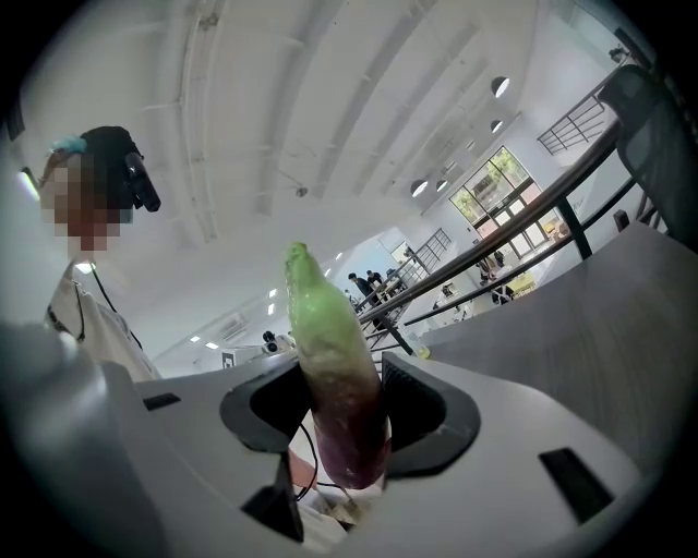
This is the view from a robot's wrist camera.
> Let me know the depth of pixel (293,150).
around 2.44 m
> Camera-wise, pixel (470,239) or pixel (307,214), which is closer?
pixel (307,214)
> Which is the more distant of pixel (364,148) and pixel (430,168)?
pixel (430,168)
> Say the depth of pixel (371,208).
around 5.05 m
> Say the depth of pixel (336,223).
around 4.01 m
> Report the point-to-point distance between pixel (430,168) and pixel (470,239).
around 3.48 m
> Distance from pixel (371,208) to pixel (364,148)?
around 1.91 m
